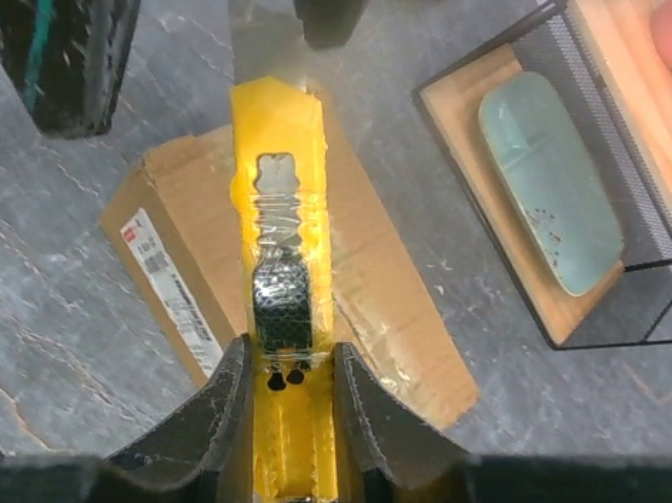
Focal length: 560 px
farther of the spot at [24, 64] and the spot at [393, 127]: the spot at [393, 127]
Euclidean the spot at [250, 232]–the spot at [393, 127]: 0.405 m
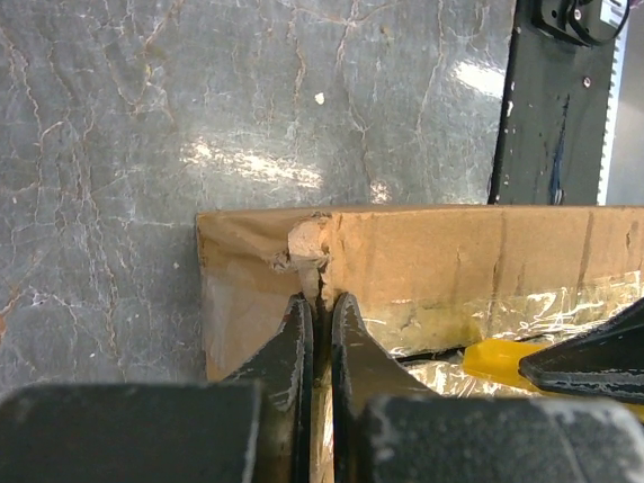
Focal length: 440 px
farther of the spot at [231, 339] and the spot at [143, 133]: the spot at [143, 133]
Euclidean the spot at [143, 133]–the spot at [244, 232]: 0.114 m
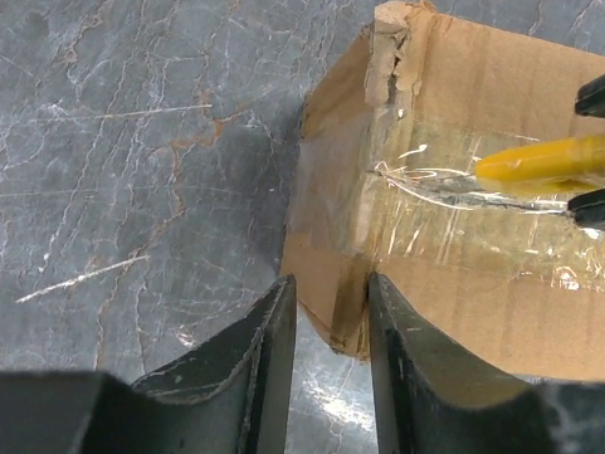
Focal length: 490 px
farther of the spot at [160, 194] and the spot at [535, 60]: the spot at [160, 194]
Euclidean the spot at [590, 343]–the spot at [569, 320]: 0.012 m
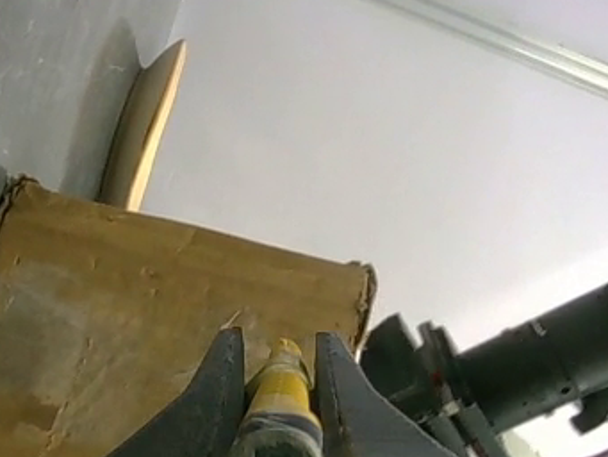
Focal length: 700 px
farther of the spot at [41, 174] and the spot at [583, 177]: the spot at [583, 177]
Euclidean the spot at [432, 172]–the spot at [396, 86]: 0.117 m
